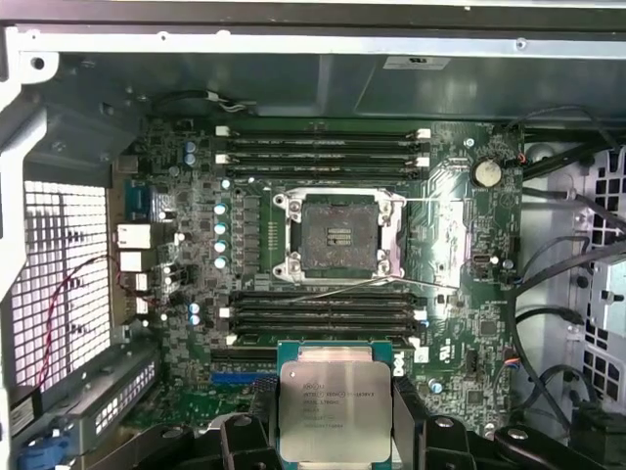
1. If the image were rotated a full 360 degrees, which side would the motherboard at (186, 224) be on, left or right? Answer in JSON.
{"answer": "left"}
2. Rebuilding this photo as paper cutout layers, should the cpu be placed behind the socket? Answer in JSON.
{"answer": "no"}
